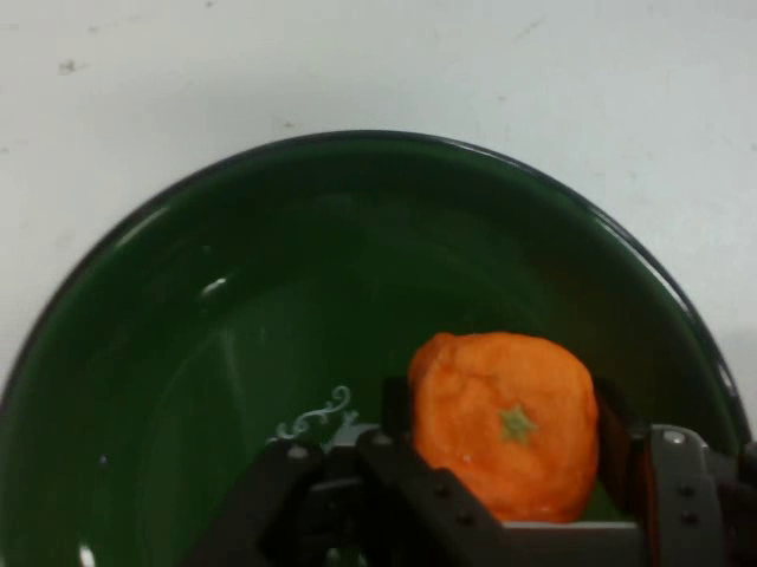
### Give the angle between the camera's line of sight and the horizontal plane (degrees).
73 degrees

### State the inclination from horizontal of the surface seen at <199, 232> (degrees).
46 degrees

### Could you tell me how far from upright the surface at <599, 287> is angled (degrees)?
42 degrees

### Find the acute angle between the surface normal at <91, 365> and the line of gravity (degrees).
47 degrees

